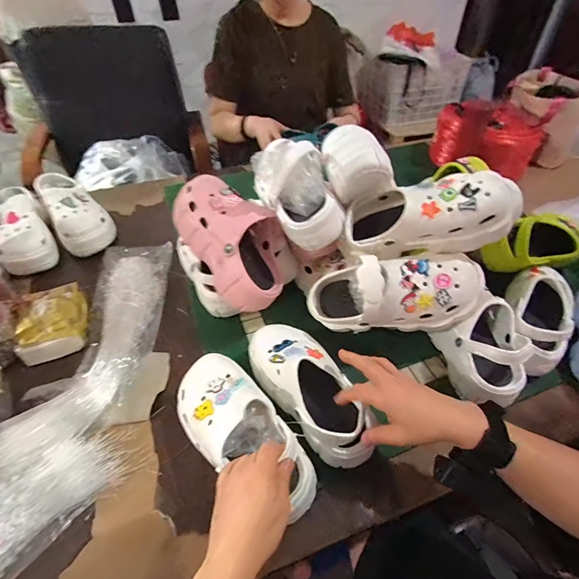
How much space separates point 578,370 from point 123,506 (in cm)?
72.2

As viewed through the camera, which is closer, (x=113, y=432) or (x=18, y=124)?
(x=113, y=432)

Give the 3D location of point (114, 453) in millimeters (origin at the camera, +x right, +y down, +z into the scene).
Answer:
(-246, 234, 516)

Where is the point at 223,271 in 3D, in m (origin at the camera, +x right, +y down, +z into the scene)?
(-0.105, -0.028, 0.589)

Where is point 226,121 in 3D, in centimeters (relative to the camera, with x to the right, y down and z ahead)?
(-19.4, -52.7, 116.7)

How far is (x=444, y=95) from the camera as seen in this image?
7.167 ft

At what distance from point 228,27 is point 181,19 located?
1.373 metres

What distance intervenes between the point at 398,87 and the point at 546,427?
2280 mm

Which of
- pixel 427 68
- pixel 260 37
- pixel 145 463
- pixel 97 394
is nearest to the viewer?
pixel 145 463

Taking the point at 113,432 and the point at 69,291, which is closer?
the point at 113,432

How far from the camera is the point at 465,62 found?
2242mm

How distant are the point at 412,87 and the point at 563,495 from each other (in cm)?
243.4

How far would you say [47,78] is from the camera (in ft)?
4.597

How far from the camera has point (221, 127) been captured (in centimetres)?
118.3

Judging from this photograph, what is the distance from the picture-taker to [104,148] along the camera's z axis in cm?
135.1

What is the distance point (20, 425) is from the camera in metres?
0.532

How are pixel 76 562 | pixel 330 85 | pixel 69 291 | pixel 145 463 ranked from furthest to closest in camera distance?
pixel 330 85 → pixel 69 291 → pixel 145 463 → pixel 76 562

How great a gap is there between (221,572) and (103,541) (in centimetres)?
24.7

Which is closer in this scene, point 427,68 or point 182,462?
point 182,462

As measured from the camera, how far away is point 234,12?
1052 mm

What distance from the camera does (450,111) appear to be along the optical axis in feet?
3.377

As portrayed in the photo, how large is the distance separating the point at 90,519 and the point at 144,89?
4.614ft

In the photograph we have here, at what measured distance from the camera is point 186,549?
43.9 cm
